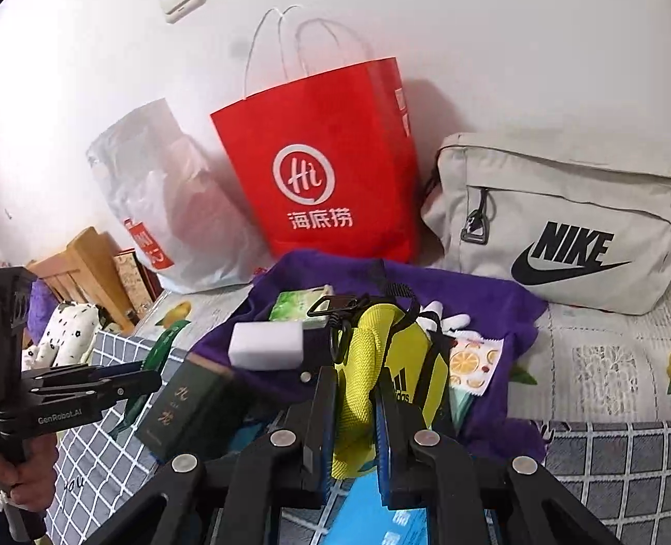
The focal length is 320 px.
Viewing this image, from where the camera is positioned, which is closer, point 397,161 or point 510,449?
point 510,449

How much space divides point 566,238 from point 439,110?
0.25 metres

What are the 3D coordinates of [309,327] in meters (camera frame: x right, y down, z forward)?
(-0.032, 0.067, 0.382)

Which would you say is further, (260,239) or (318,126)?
(260,239)

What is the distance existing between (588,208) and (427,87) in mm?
265

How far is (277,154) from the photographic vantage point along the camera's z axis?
38.1 centimetres

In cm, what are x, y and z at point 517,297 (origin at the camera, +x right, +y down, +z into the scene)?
(19.2, 2.4, 29.7)

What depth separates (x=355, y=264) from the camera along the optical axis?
0.42 m

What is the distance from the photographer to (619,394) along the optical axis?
0.652 feet

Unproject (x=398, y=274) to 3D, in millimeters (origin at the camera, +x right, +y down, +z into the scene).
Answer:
(78, 2, 389)

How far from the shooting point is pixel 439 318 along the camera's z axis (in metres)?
0.33

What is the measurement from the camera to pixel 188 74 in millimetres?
457

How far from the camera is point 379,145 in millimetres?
328

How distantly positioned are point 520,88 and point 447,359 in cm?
37.1

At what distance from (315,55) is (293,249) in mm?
303

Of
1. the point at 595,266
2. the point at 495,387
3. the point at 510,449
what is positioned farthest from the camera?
the point at 595,266

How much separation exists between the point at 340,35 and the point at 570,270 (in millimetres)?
425

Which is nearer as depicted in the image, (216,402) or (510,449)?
(510,449)

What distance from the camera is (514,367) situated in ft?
0.88

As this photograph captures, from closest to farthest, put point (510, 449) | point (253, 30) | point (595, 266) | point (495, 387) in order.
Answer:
point (510, 449), point (495, 387), point (595, 266), point (253, 30)

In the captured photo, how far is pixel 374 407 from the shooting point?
0.10 metres

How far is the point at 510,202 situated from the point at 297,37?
37.9 centimetres

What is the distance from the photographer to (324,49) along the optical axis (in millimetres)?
383
